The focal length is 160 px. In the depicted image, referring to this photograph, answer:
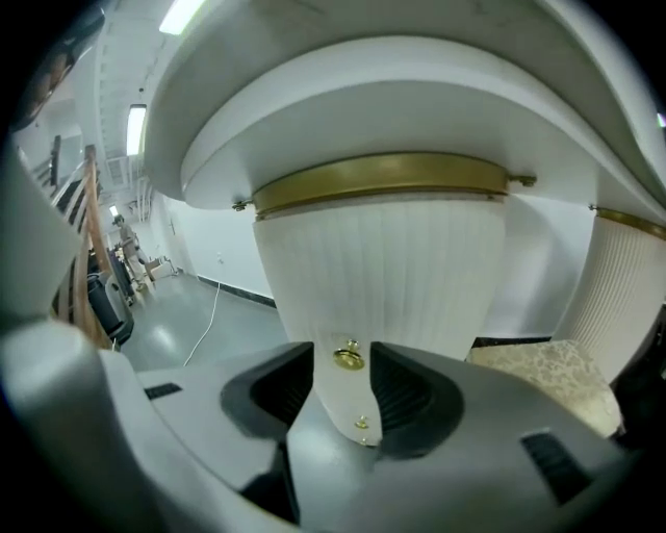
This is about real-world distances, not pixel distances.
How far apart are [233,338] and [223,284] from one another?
89.5 centimetres

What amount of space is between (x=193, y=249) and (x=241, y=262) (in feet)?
4.382

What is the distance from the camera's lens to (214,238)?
1.279 metres

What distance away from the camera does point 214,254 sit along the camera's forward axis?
4.578 feet

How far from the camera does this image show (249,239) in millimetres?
1026

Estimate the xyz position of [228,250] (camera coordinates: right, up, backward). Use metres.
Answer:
(-0.956, 0.124, -1.221)

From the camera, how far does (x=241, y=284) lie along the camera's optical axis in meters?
1.323

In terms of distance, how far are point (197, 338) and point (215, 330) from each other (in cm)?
16.0

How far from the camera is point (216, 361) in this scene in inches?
28.37

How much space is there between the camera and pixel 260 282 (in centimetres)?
115.6

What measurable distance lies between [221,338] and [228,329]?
0.096m

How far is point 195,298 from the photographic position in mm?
1424

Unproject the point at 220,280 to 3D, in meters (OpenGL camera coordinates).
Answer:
(-1.343, -0.186, -1.559)

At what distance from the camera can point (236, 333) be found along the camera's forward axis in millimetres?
940

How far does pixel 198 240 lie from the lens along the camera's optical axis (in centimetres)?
152.8

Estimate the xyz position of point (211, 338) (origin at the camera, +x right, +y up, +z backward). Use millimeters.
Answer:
(-891, -530, -882)
